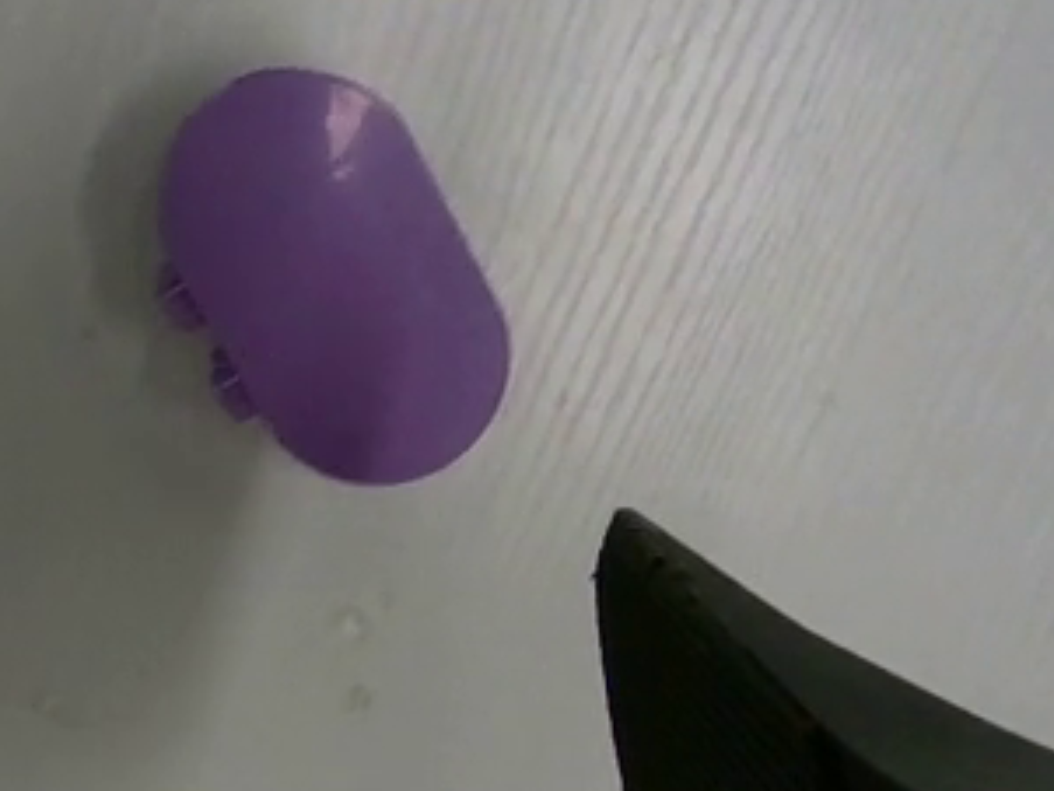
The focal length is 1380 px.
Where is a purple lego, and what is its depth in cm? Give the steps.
Position in the image: (337, 288)
Endpoints: (216, 95), (427, 474)
Size in the image = √((427 - 216)² + (474 - 95)²) = 434 px
Actual size ≈ 6.2 cm
Depth = focal length · actual size / size in the image = 1380 · 6.2 / 434 = 19.7 cm
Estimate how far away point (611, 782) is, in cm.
25.2
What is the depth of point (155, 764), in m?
0.24
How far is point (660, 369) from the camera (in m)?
0.23
